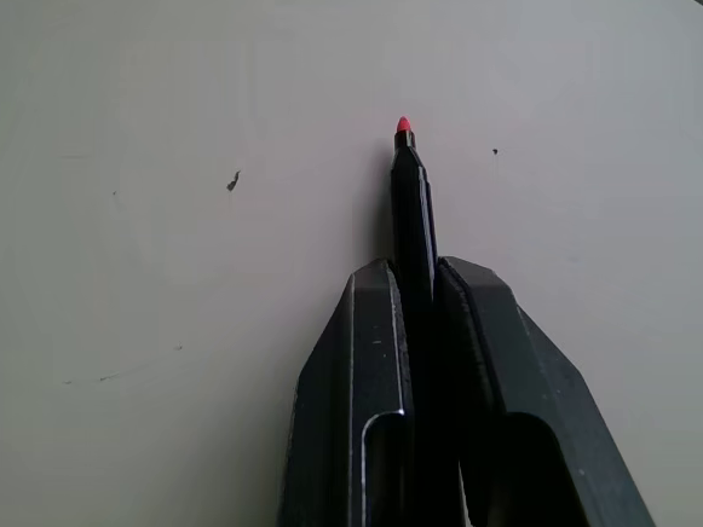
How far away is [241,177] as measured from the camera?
0.12 metres

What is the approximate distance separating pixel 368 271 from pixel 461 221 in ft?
0.12

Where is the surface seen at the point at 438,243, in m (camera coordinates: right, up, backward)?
(0.021, 0.005, -0.113)

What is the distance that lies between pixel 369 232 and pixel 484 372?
0.190 feet

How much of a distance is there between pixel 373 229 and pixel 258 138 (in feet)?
0.13

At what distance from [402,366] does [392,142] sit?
0.08 m

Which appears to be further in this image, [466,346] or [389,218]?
[389,218]

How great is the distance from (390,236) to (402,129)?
28mm

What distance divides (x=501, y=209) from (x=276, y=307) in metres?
0.06

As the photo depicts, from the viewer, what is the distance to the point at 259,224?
0.377 feet

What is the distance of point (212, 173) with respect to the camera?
12.1 cm

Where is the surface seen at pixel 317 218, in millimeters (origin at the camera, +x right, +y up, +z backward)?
(-8, 11, -116)

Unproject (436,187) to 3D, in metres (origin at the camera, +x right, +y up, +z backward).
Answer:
(0.021, 0.019, -0.121)

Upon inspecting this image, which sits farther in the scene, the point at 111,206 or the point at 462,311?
the point at 111,206

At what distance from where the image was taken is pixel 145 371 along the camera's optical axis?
0.316 ft

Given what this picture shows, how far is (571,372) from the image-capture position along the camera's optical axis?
65mm

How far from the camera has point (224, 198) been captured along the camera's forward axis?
118 mm

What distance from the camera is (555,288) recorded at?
11.0cm

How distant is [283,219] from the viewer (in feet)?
0.38

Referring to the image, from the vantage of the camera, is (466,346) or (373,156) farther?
(373,156)

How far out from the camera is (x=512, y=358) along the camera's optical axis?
0.06 m
